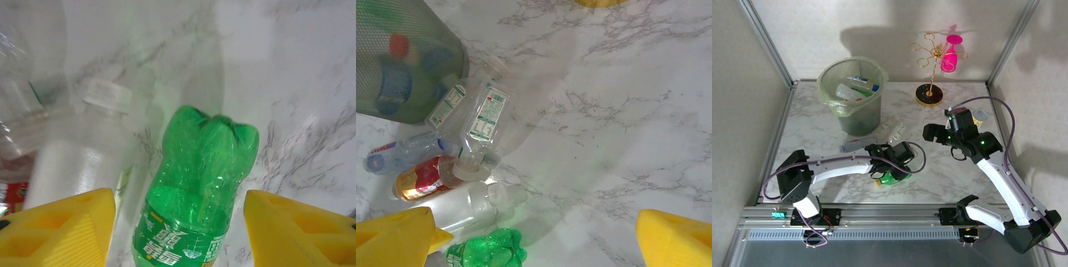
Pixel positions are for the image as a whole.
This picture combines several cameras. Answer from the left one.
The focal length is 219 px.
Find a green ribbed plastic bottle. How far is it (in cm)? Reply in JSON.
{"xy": [201, 178], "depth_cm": 12.8}
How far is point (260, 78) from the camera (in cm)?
17.6
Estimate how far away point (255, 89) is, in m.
0.18
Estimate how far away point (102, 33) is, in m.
0.18
